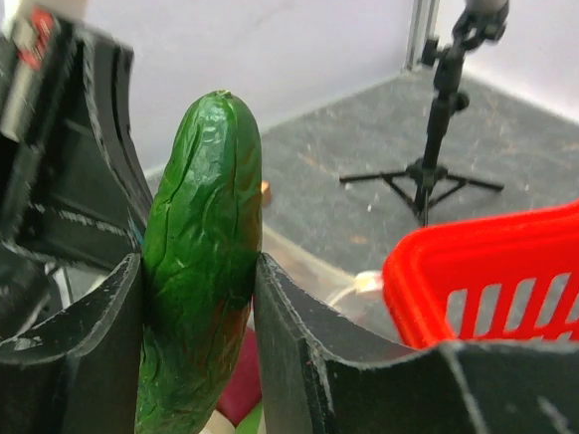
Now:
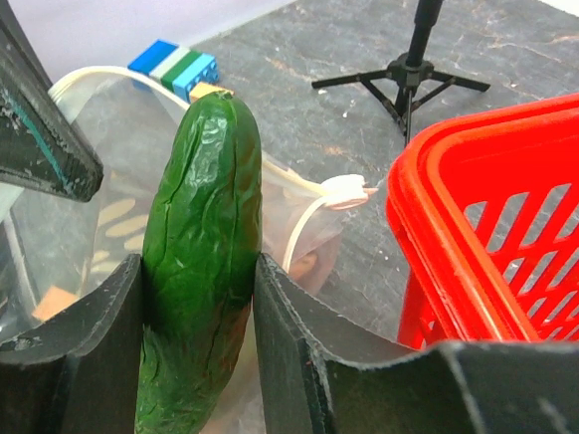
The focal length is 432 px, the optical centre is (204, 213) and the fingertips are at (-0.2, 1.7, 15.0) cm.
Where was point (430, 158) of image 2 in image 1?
[413, 255]
